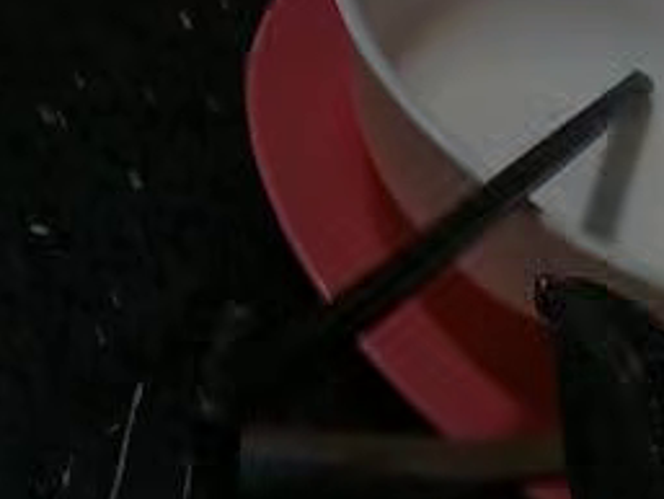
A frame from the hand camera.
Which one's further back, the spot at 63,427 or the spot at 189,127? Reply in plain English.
The more distant is the spot at 189,127.

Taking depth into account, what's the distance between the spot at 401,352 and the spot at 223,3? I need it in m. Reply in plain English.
Somewhere around 0.122 m.

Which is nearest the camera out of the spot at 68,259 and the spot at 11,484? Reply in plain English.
The spot at 11,484 is the nearer one.

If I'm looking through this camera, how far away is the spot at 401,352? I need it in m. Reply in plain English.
Roughly 0.190 m.

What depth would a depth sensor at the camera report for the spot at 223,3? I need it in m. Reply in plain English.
Depth: 0.270 m.

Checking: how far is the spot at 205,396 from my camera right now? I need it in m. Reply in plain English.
About 0.090 m from the camera.

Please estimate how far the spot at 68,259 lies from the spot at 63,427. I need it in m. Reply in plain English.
Roughly 0.036 m in a straight line.

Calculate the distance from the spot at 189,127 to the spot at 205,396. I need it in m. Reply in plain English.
They're about 0.148 m apart.

